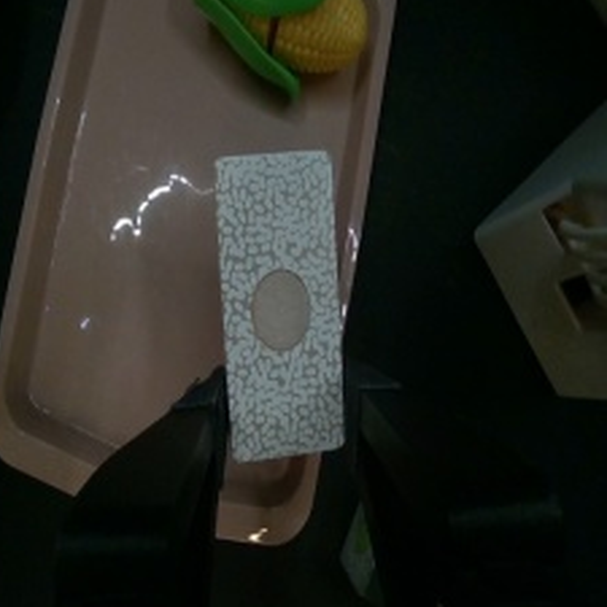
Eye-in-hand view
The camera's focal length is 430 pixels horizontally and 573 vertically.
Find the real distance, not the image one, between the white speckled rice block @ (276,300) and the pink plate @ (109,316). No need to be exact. 0.11 m
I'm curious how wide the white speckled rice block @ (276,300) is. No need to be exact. 0.03 m
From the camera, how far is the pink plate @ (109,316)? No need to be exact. 0.21 m
